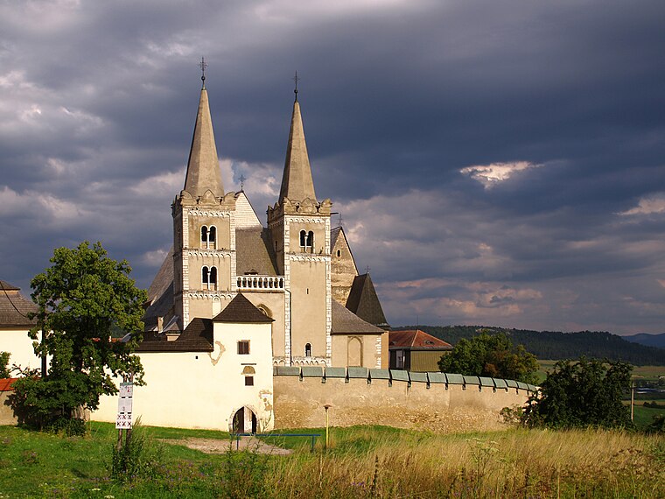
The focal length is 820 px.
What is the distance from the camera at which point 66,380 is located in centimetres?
2906

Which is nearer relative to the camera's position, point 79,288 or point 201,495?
point 201,495

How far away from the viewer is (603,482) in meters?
15.2

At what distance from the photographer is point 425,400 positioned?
41.2m

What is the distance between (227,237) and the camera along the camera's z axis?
55.1 meters

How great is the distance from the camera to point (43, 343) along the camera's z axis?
29.4 m

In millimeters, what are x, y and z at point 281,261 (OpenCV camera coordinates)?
(-3564, 822, 56938)

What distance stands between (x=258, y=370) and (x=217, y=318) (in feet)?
10.2

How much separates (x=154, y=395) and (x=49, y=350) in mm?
7800

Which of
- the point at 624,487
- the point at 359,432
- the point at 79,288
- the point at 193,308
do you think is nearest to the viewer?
the point at 624,487

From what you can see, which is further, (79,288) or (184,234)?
(184,234)

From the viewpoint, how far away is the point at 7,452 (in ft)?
69.7

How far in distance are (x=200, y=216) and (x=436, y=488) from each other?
42.3 meters

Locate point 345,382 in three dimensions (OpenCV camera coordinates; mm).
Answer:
(626, 6539, 40344)

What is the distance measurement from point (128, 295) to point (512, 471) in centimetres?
1914

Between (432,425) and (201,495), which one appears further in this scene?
(432,425)

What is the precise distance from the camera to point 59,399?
94.1 feet

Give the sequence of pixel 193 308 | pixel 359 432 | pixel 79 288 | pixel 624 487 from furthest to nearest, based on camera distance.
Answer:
pixel 193 308
pixel 359 432
pixel 79 288
pixel 624 487

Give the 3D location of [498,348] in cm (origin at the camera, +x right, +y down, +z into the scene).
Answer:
(1210, 725, 5969)

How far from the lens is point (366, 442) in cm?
2511

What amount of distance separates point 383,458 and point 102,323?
1772cm

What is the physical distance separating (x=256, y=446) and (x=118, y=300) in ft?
54.3

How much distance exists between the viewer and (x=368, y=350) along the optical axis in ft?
192
